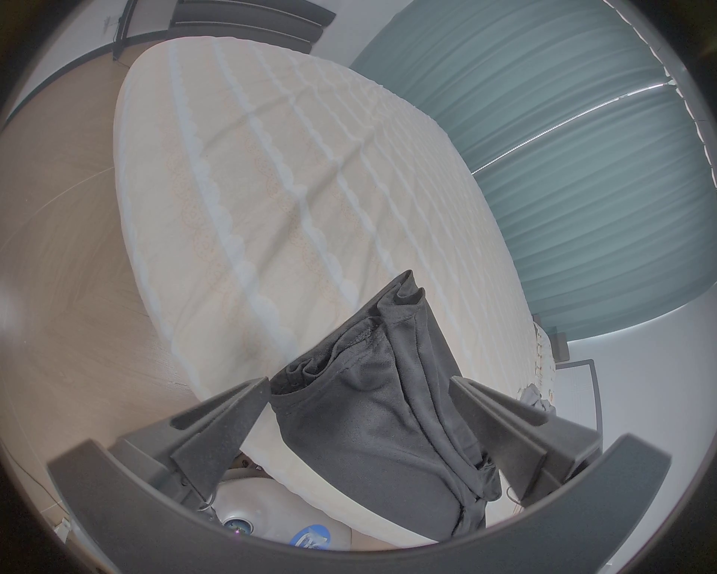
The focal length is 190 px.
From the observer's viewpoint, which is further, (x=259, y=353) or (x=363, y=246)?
(x=363, y=246)

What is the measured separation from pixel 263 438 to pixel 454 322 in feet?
1.01

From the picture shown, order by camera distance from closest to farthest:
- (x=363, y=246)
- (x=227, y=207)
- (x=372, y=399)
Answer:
(x=227, y=207), (x=372, y=399), (x=363, y=246)

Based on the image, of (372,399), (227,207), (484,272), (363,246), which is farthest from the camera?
(484,272)

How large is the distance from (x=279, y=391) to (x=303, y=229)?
138mm

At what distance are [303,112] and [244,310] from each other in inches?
11.17

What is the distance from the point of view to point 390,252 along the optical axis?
0.24 m

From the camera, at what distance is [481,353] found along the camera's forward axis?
0.35m

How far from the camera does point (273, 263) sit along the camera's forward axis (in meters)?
0.15

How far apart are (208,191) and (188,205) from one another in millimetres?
21

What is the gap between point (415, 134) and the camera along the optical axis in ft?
1.67

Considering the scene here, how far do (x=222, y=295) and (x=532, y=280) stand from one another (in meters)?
1.96

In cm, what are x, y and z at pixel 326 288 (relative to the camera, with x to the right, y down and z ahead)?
(-2.8, 0.1, 17.3)

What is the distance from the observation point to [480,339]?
0.36 metres

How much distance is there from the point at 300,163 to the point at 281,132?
0.05 meters

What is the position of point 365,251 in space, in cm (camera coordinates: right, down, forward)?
(0.9, -3.9, 21.5)

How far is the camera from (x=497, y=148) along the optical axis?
1.02 m

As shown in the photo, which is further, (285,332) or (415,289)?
(415,289)

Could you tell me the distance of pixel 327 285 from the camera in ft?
0.57

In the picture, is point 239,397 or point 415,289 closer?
point 239,397

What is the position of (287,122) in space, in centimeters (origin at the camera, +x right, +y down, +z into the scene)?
(-8.9, -20.8, 19.1)

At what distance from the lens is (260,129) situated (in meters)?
0.17

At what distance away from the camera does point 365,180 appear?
0.25 metres
